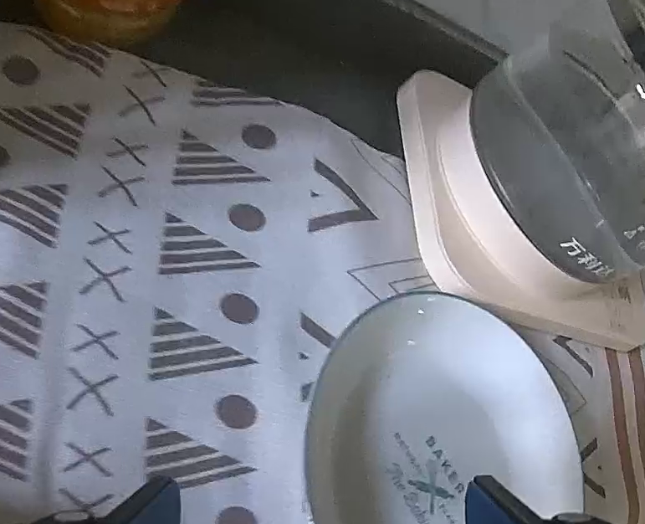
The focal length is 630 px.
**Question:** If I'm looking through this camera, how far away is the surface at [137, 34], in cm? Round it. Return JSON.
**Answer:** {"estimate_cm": 29}

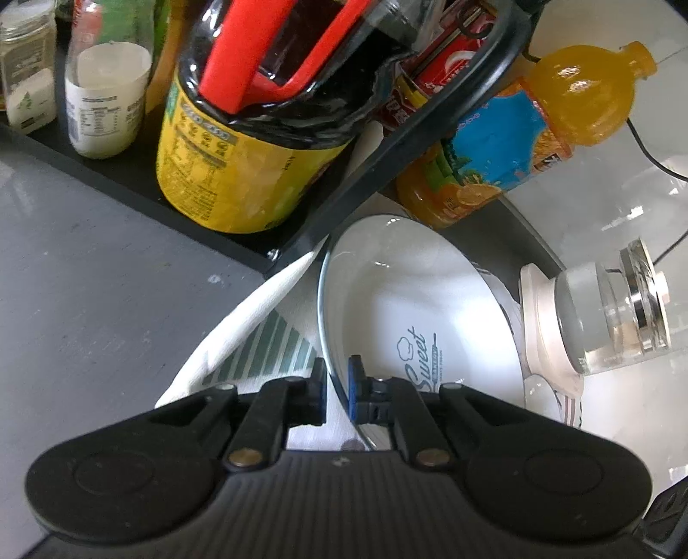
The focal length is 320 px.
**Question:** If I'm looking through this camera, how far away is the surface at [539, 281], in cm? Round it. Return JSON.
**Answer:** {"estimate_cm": 39}

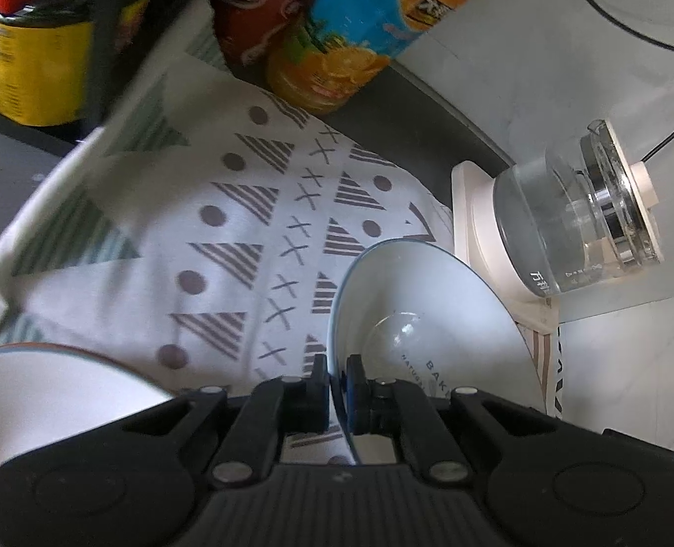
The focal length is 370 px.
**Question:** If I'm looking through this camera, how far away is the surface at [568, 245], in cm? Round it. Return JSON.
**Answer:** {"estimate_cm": 29}

